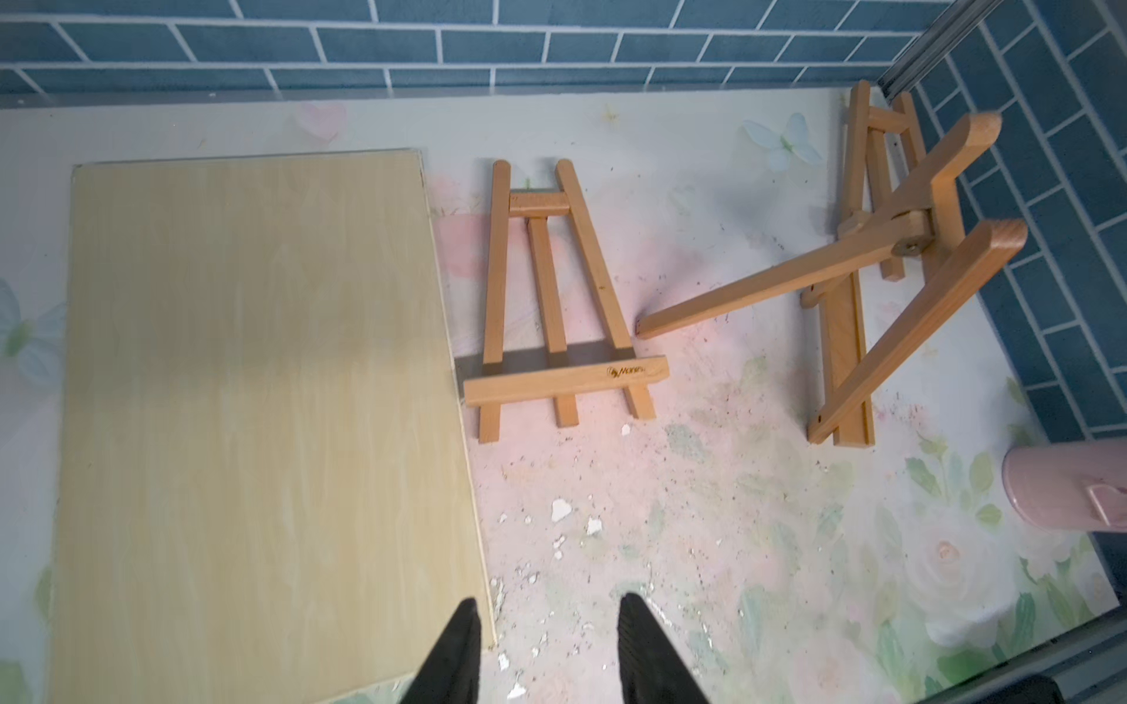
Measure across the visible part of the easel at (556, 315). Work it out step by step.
Real size ≈ 23.5 cm
Opposite edges: (538, 191), (572, 425)
Size in the image = √((572 - 538)² + (425 - 191)²) = 236 px
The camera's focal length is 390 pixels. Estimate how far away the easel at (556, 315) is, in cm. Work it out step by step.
Distance = focal length × real size / size in the image = 390 × 23.5 / 236 = 38.8 cm
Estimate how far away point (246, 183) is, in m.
0.390
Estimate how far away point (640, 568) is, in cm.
37.3
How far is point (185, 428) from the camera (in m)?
0.329
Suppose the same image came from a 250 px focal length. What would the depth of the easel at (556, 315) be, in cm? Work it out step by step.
Distance = focal length × real size / size in the image = 250 × 23.5 / 236 = 24.9 cm
